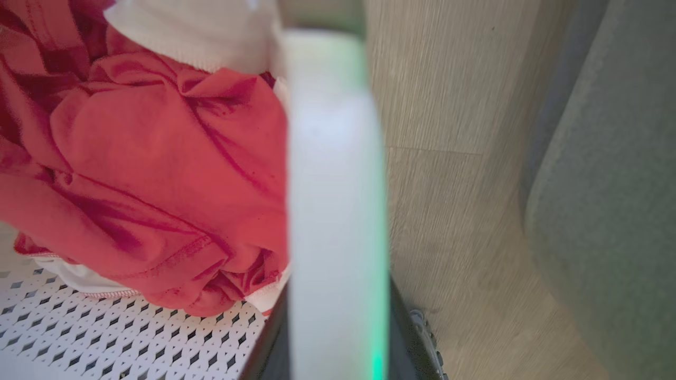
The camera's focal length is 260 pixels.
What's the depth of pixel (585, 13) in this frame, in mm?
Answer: 154 millimeters.
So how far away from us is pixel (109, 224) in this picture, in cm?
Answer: 17.2 centimeters.
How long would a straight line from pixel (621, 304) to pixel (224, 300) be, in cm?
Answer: 24.9 centimeters.
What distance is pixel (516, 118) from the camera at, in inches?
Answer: 10.7 inches.
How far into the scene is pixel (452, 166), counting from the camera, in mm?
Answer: 300 millimeters.
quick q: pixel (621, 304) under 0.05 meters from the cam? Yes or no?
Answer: No.
